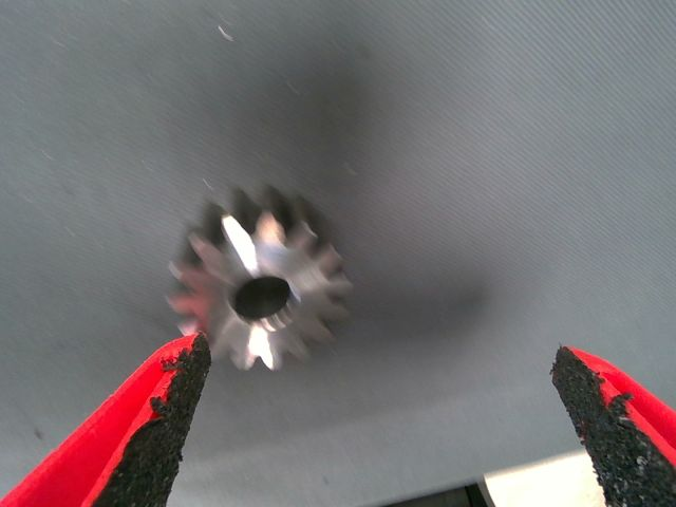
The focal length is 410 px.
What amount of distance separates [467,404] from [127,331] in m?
0.13

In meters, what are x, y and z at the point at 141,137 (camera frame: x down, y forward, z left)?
(-0.029, 0.097, 0.049)

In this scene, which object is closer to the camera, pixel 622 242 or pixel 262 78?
pixel 262 78

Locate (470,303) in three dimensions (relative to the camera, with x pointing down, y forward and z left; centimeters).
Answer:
(1.6, 14.3, -4.4)

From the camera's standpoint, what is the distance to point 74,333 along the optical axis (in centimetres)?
11.7

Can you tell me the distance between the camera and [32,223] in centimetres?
10.1

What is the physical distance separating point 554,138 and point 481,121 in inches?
1.00

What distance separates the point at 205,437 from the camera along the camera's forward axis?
0.15 metres

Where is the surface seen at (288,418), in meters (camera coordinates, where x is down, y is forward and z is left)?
(0.059, 0.151, 0.021)

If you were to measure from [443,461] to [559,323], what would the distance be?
81 mm

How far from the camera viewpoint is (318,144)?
0.351ft

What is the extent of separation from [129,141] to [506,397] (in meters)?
0.17

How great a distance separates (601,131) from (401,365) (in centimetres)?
10.0

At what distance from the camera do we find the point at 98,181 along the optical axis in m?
0.10

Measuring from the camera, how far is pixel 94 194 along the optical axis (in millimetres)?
101

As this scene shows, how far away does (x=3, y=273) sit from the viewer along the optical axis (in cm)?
10.5

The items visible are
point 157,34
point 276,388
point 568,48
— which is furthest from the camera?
point 276,388

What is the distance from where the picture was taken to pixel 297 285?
0.10m

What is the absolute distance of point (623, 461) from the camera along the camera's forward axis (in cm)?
7.2

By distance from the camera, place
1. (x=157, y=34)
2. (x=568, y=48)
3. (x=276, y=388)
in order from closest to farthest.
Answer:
(x=157, y=34)
(x=568, y=48)
(x=276, y=388)

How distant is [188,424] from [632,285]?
163 millimetres

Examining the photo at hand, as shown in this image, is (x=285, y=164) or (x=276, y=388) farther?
(x=276, y=388)
